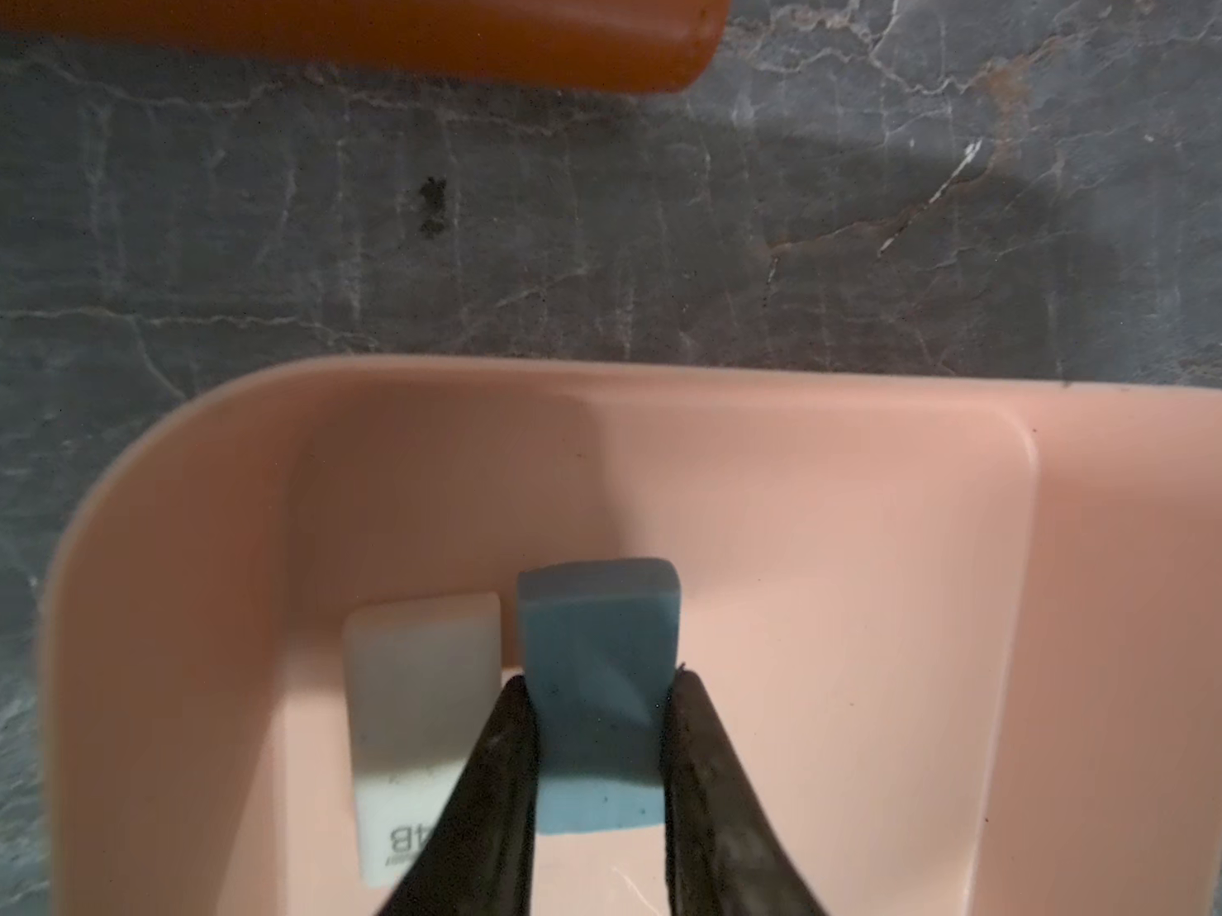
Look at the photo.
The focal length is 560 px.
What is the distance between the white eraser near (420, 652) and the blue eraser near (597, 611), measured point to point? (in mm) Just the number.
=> 29
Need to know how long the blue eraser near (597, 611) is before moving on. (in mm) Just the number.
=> 40
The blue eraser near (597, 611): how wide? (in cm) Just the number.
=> 2.1
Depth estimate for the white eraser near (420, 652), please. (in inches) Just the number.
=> 3.4
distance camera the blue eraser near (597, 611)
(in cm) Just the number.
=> 8.3
